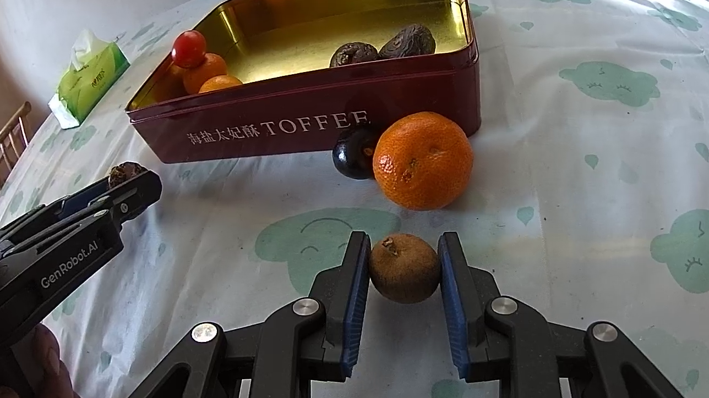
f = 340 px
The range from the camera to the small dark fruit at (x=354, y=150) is 15.5 cm.
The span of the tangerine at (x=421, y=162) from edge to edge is 4.0 cm.
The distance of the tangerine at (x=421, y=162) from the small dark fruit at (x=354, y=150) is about 4.0 cm.
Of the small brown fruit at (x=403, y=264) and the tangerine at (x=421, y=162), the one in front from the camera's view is the small brown fruit.
